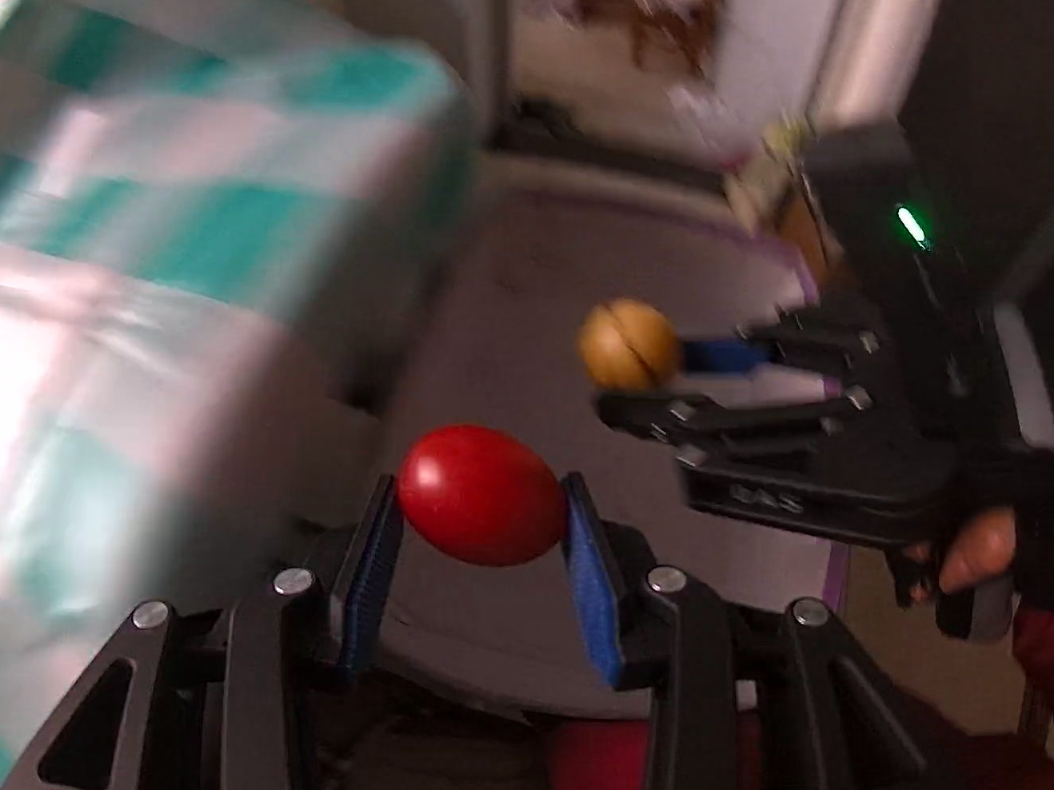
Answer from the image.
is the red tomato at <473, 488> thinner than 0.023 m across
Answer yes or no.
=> No.
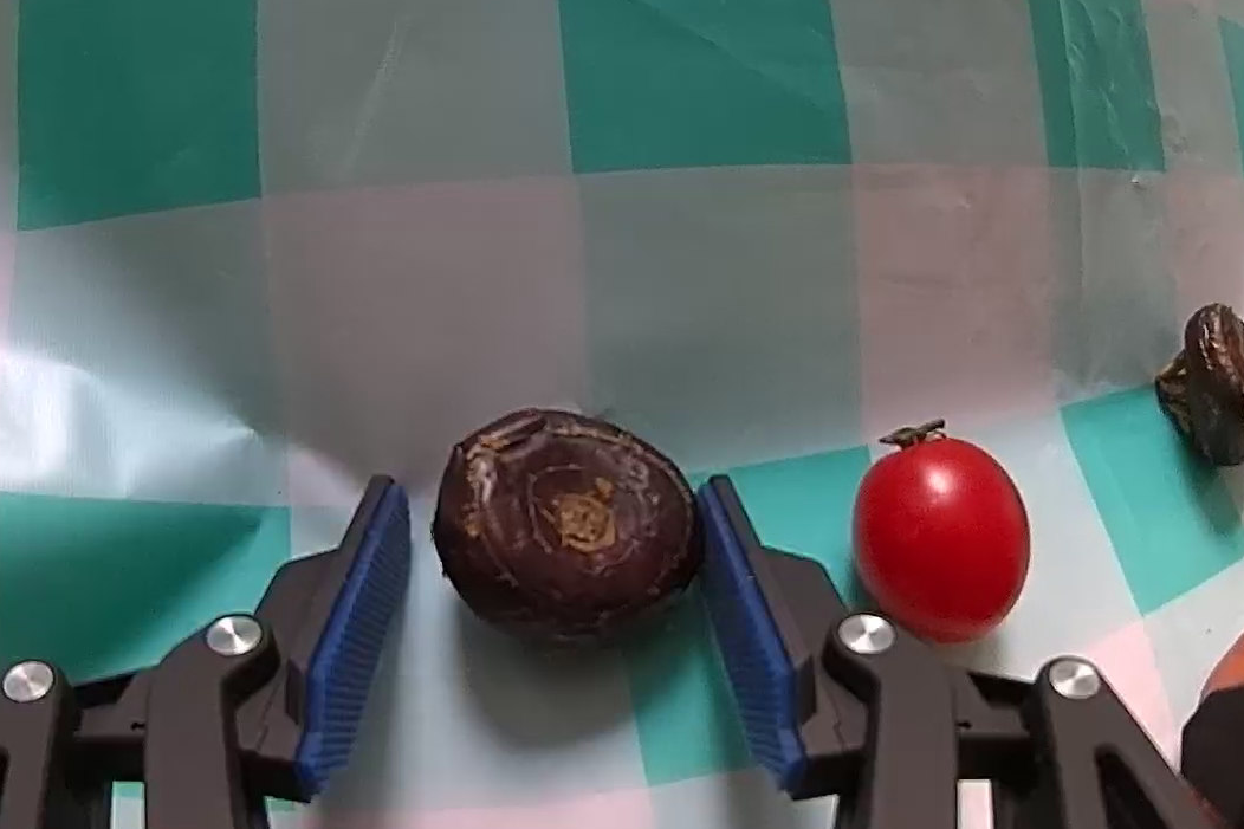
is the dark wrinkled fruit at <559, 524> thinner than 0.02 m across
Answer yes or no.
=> No.
